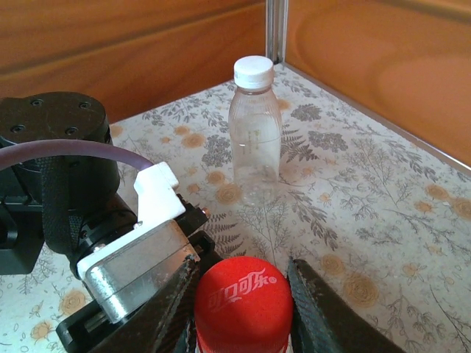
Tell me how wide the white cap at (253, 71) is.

In reality, the white cap at (253, 71) is 3.8 centimetres wide.

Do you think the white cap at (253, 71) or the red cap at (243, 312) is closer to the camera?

Checking the white cap at (253, 71) against the red cap at (243, 312), the one with less depth is the red cap.

